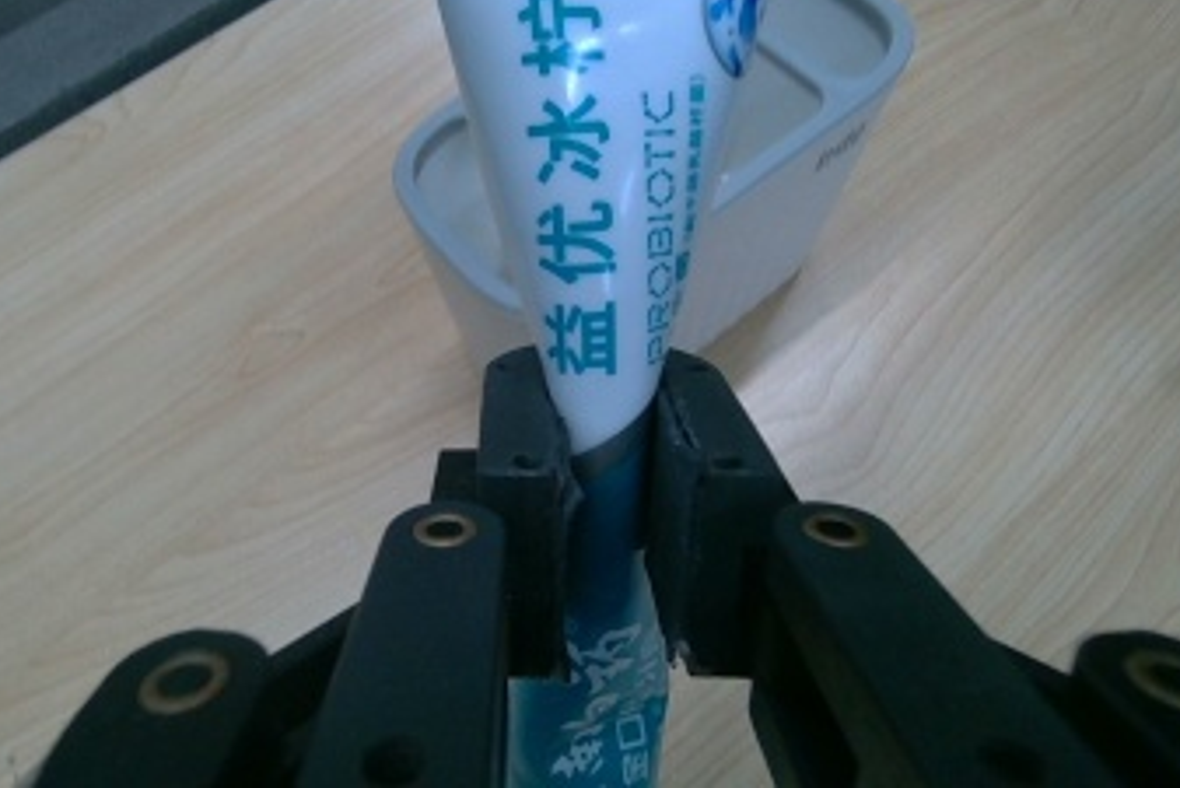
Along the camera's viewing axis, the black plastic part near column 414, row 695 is 6.5 cm out.
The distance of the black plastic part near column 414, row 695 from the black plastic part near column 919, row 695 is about 4.3 cm.
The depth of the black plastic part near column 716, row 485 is 9.4 cm.
